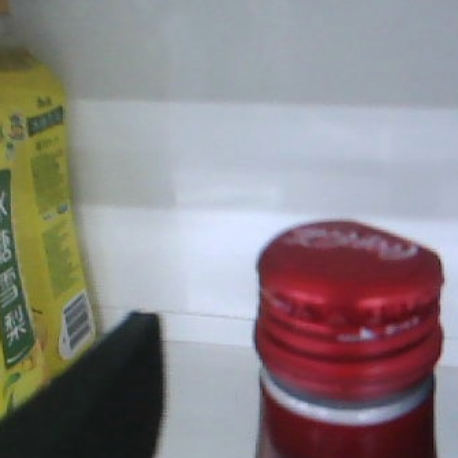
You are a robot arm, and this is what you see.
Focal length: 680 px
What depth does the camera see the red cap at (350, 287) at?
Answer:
Maybe 8.6cm.
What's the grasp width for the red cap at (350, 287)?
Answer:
Something like 2.4cm.
